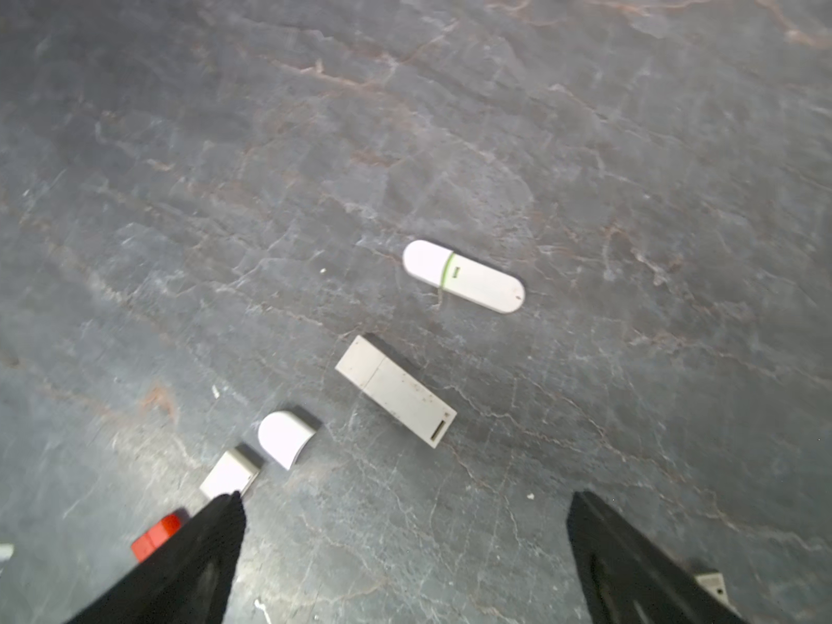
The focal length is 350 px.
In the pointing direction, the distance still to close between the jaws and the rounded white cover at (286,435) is 5.1 cm.
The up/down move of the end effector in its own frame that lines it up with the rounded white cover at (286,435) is 2.6 cm down.
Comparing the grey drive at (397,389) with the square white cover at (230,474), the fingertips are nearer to the grey drive.
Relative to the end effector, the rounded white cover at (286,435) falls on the left.
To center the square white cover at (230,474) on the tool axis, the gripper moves 7.7 cm left and 3.7 cm down.
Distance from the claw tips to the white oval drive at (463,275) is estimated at 10.1 cm.
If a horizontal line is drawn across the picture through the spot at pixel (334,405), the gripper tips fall below it.
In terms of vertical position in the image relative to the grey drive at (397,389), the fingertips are further down.
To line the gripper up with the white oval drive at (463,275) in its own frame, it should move 2.5 cm right and 2.7 cm up.
